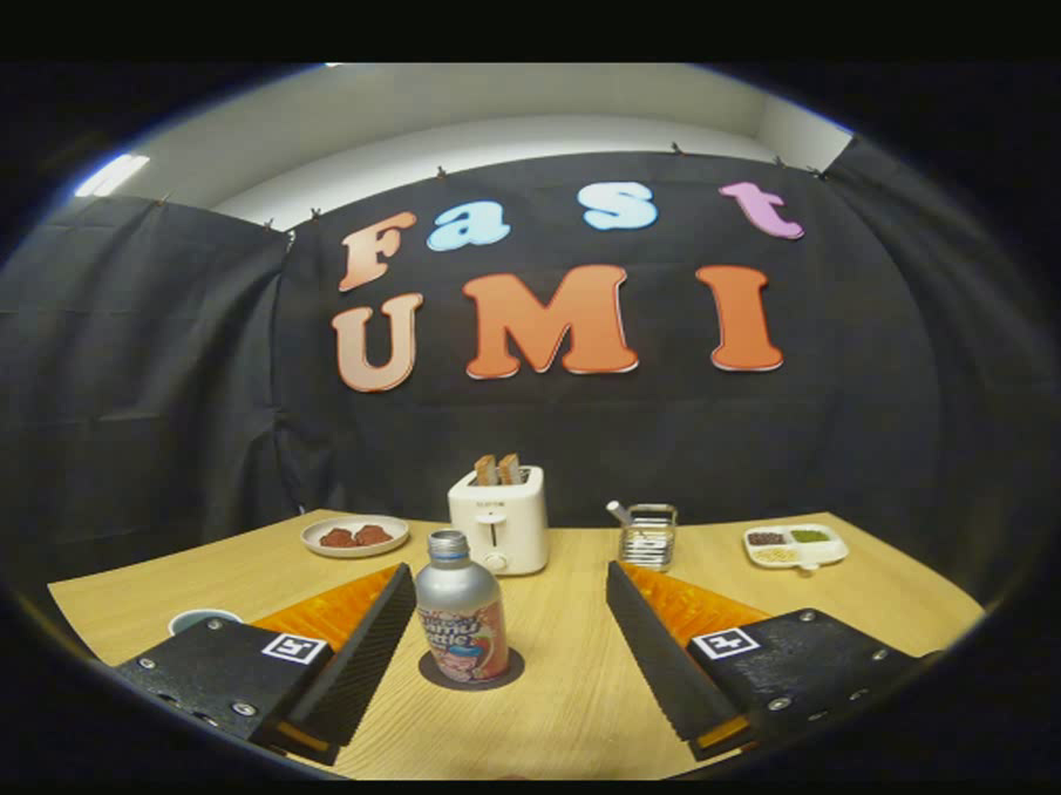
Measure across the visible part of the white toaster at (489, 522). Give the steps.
Actual span ≈ 13.0 cm
Edge pixels: (452, 525), (545, 518)
Apparent span = sqrt((545 - 452)^2 + (525 - 518)^2) = 93 px
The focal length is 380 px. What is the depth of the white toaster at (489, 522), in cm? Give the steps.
Depth = focal length * actual span / apparent span = 380 * 13.0 / 93 = 53.1 cm
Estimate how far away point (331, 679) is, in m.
0.061
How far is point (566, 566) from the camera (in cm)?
53.3
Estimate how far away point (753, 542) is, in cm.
46.3
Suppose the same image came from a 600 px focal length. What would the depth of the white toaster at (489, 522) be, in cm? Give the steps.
Depth = focal length * actual span / apparent span = 600 * 13.0 / 93 = 83.9 cm
